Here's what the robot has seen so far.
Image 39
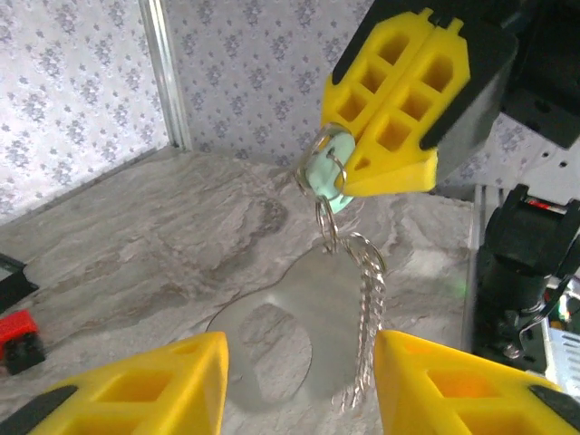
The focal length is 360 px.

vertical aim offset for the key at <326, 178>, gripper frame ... Up: 2.9 cm
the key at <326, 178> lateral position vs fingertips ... Right: 1.0 cm
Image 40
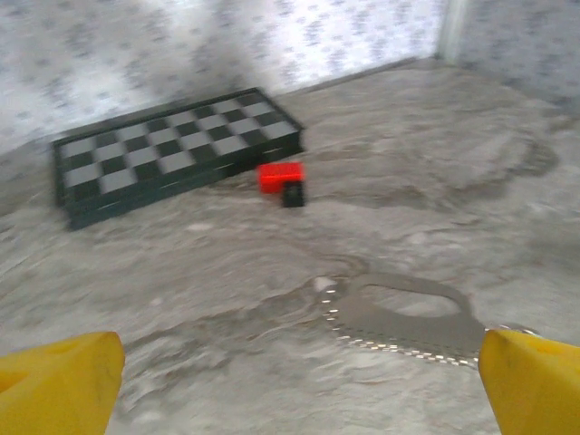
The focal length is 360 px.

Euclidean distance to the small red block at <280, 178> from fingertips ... 39.8 cm
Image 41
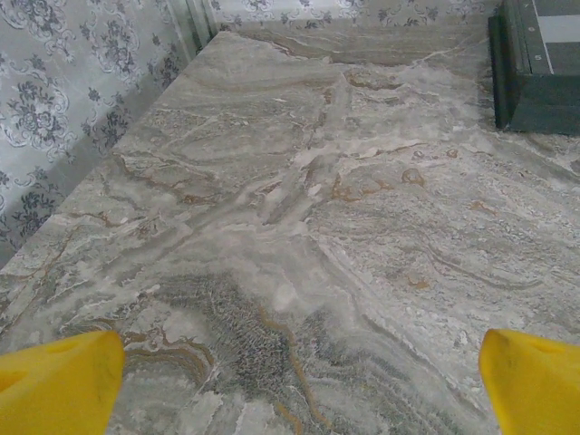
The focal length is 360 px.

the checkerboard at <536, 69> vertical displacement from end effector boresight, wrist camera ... Up: 6.2 cm
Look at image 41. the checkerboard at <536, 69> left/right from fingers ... Right: 13.9 cm
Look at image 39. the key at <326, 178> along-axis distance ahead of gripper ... 5.2 cm
